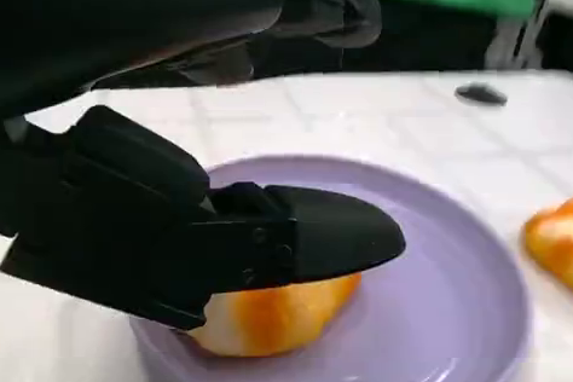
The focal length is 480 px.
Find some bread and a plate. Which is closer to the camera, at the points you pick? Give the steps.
Bread: at (278, 317), depth ≈ 19.9 cm
Plate: at (441, 340), depth ≈ 23.3 cm
Comparison: 19.9 < 23.3
Closer to the camera: bread
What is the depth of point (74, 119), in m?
0.418
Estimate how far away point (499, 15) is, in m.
0.859
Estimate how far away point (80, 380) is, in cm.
20.0
